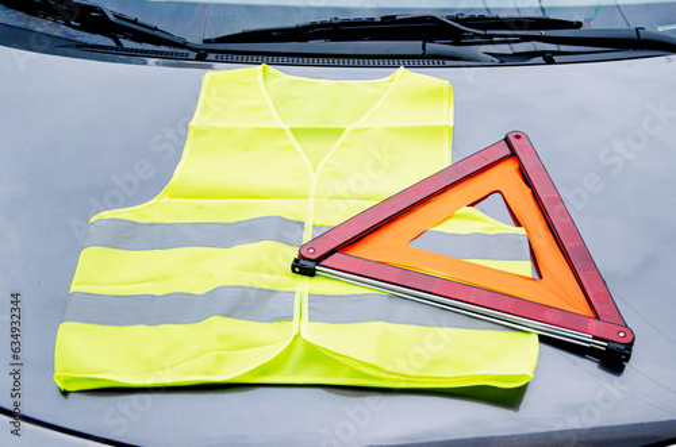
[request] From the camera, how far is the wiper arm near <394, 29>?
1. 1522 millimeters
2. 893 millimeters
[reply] 1. 1522 millimeters
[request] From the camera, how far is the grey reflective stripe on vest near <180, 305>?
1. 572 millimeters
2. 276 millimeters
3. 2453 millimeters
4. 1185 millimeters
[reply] 4. 1185 millimeters
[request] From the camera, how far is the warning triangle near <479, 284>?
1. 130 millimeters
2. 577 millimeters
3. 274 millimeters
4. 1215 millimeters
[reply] 4. 1215 millimeters
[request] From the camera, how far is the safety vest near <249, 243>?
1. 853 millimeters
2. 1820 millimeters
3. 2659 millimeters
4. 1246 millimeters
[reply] 4. 1246 millimeters
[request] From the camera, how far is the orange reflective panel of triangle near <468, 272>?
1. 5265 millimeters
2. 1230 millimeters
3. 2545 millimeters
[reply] 2. 1230 millimeters
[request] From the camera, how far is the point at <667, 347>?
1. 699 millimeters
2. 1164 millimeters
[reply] 2. 1164 millimeters
